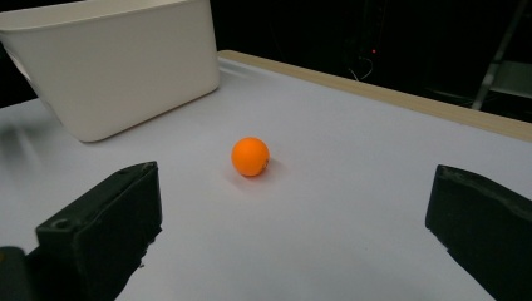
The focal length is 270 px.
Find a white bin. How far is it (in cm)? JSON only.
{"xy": [113, 58], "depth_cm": 33.0}
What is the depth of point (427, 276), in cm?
19.1
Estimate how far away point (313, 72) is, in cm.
58.1
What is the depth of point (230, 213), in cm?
25.1
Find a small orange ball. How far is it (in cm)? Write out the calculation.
Pixel: (250, 154)
Edges: (236, 143), (263, 169)
Size in pixels = sqrt((263 - 236)**2 + (169 - 143)**2) = 37 px
Actual size ~ 3.8 cm
Depth = focal length * actual size / size in pixels = 270 * 3.8 / 37 = 27.7 cm
